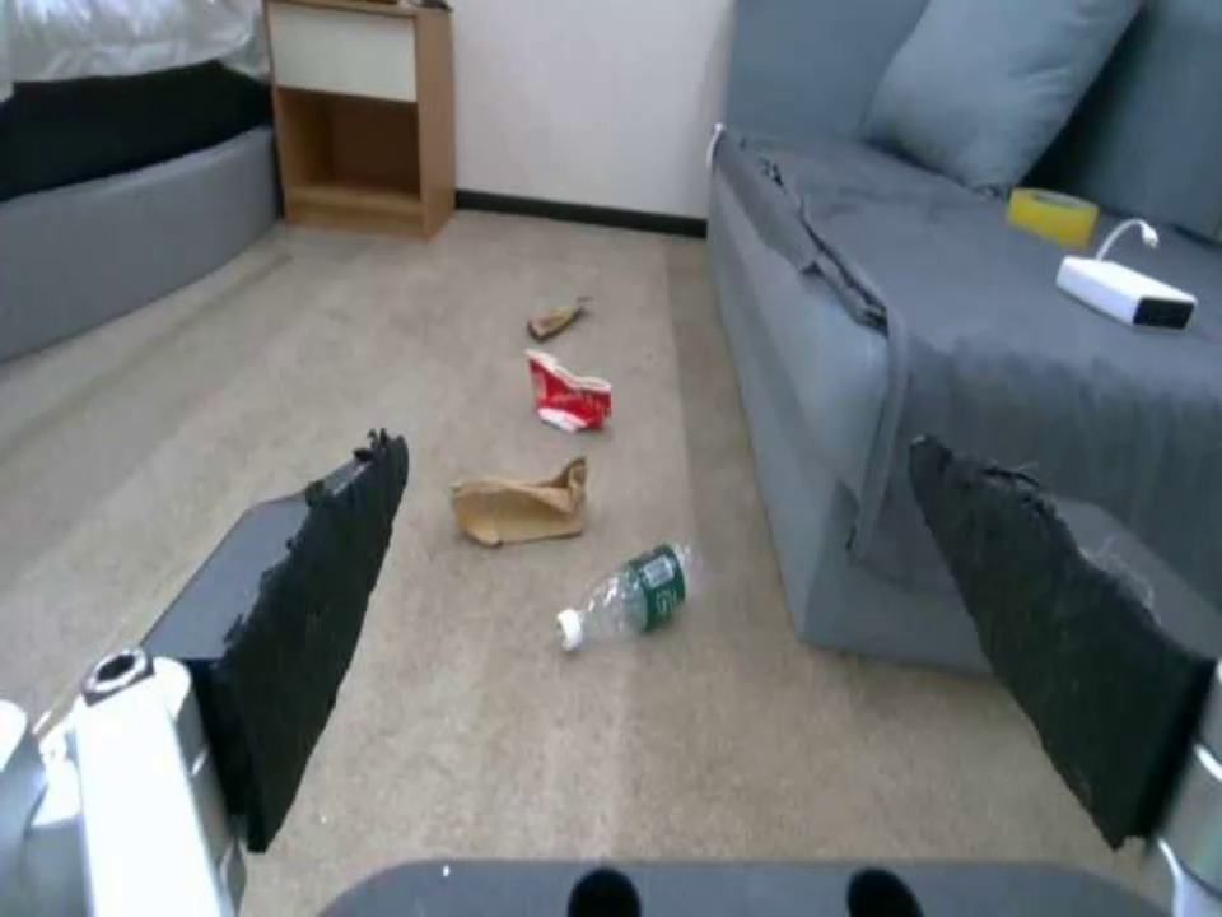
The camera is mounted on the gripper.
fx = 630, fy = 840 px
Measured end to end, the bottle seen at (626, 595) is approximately 0.16 meters.
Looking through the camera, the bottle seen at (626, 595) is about 0.72 meters away.
